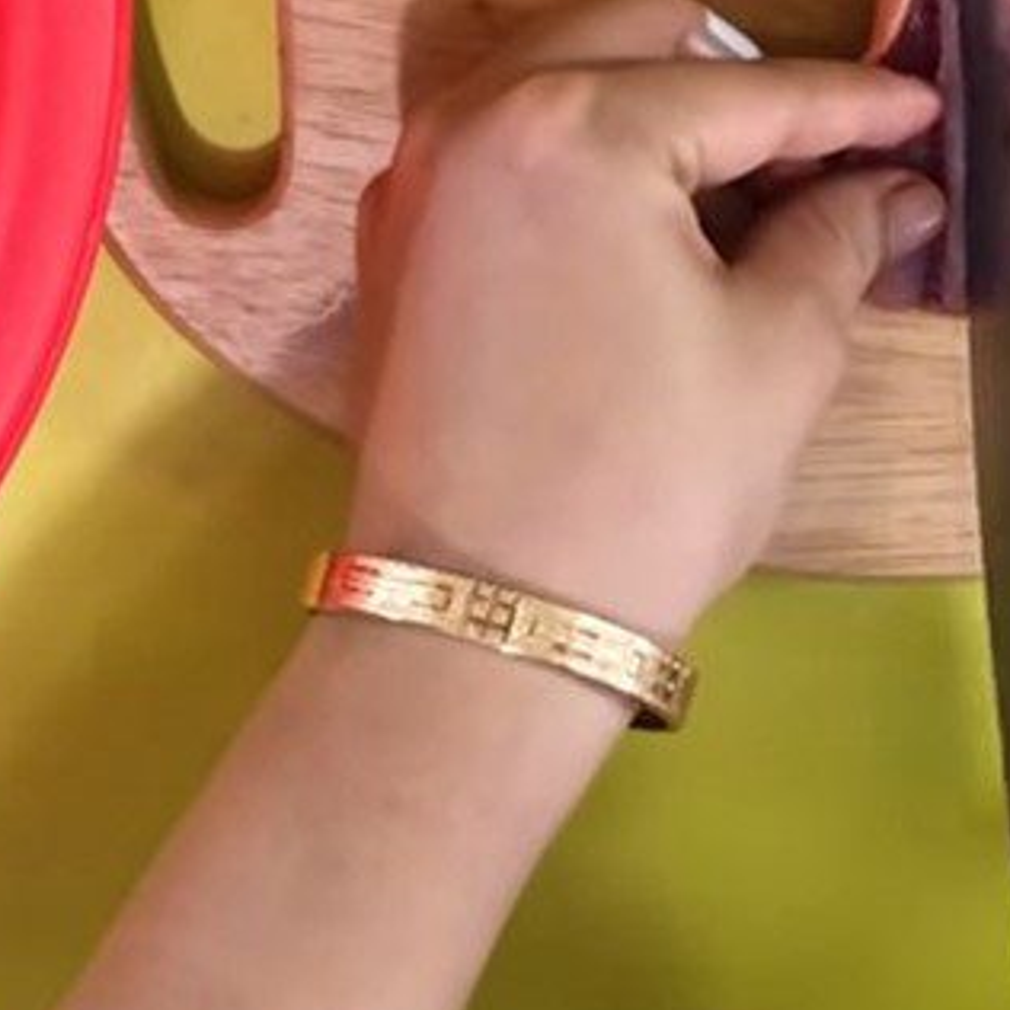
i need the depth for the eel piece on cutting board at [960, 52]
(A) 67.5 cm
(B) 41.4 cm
A
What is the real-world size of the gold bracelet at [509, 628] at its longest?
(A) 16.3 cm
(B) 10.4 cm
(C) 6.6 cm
C
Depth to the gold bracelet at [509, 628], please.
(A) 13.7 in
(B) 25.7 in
B
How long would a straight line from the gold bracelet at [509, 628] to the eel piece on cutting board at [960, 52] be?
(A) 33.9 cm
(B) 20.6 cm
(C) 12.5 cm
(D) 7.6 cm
C
